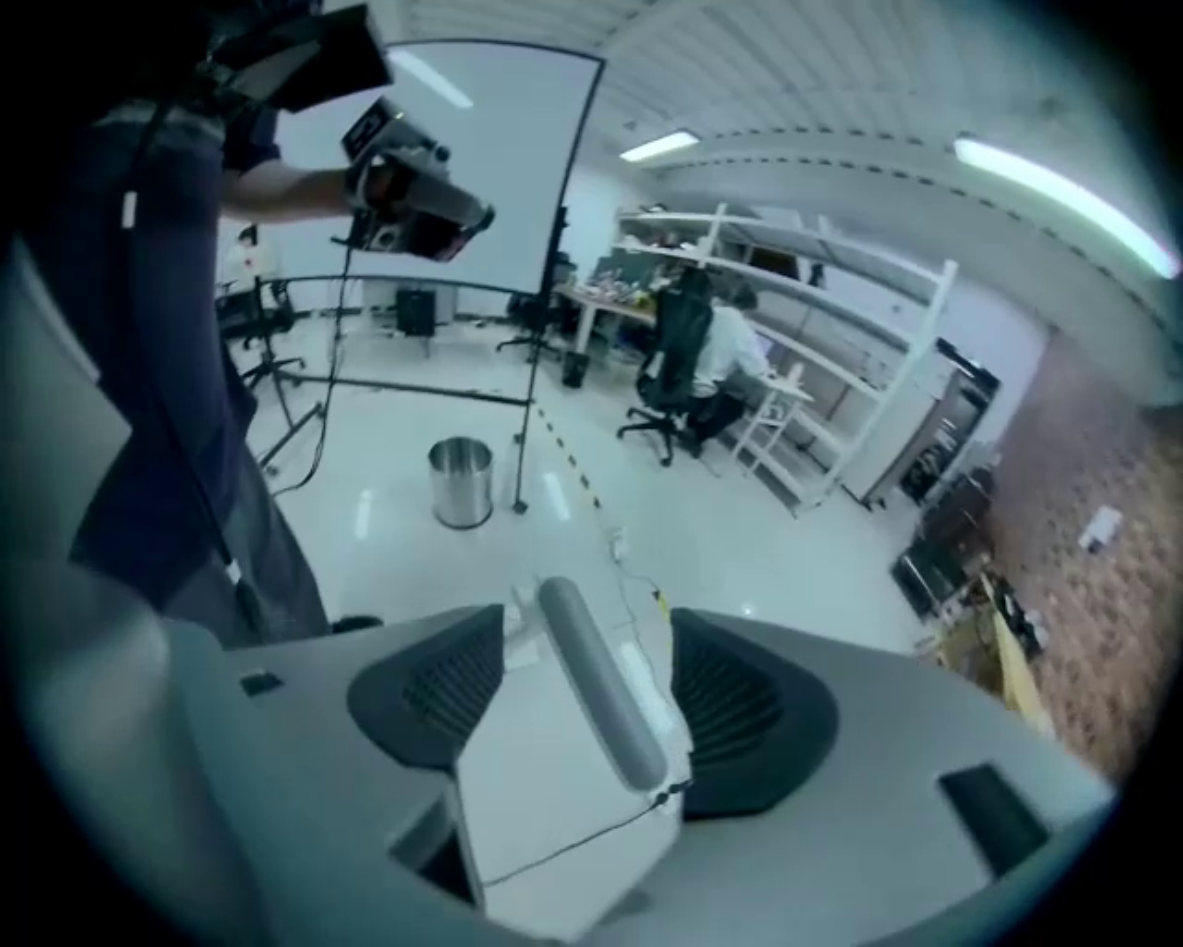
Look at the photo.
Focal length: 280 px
> How wide must the gripper open to fit around the steel trash can at <461, 481>?
A) 214 mm
B) 91 mm
C) 140 mm
D) 59 mm
A
> Guess the length of the steel trash can at <461, 481>.
A) 358 mm
B) 636 mm
A
> Where along the depth axis is the steel trash can at <461, 481>, counting from the camera?
A) 914 mm
B) 1286 mm
A
